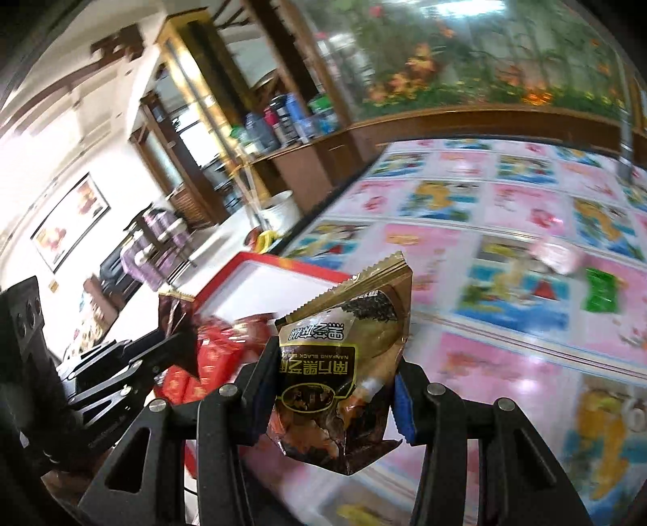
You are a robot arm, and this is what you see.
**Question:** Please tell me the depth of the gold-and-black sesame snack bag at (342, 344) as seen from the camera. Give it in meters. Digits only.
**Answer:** 0.096

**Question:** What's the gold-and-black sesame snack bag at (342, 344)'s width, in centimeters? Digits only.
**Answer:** 4.7

